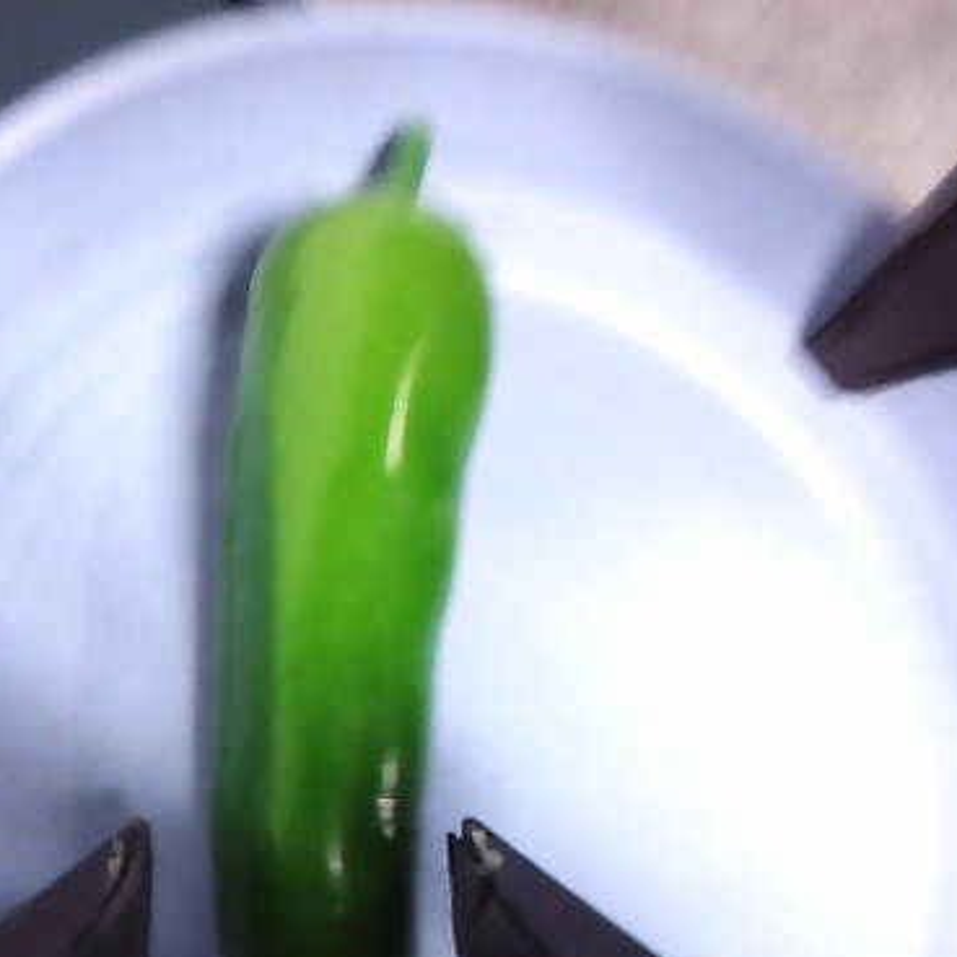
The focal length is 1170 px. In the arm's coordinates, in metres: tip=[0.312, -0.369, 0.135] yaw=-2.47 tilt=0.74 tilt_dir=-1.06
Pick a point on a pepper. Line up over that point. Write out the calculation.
Pepper: pixel (354, 652)
Spot straight below the gripper: (295, 874)
Offset right in the picture ≈ 0.006 m
Offset up in the picture ≈ 0.026 m
Picture right, in the arm's axes = (cos(yaw), sin(yaw)) = (cos(-2.47), sin(-2.47)) = (-0.783, -0.622)
Picture up, in the arm's axes = (-sin(yaw), cos(yaw)) = (0.622, -0.783)
Move = offset right * picture right + offset up * picture up = 0.006 * (-0.783, -0.622) + 0.026 * (0.622, -0.783) = (0.011, -0.024) m
Target = tip + move = (0.312, -0.369) + (0.011, -0.024) = (0.323, -0.393) m
Length of the move = sqrt(0.011^2 + (-0.024)^2) = 0.026 m
Lined up to begin with (within 0.02 m)? 0.026 >= 0.02, so no
